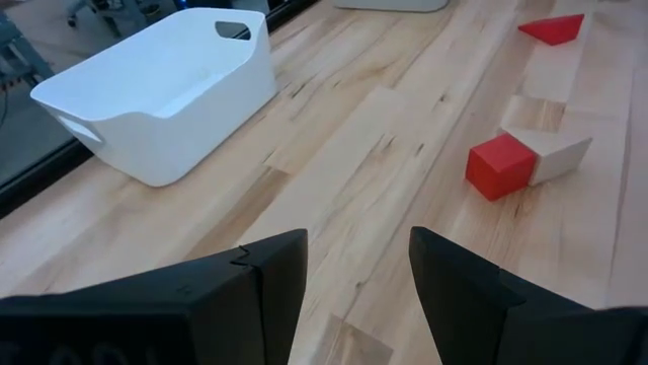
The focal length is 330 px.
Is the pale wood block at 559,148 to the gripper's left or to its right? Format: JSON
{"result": "right"}
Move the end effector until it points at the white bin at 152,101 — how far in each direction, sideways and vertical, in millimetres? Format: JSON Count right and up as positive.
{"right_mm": -219, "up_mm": 17}
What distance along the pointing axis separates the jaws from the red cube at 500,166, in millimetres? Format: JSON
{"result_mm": 110}
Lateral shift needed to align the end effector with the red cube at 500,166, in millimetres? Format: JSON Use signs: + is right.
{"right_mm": 103}
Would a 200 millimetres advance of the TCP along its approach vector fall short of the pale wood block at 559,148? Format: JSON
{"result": false}
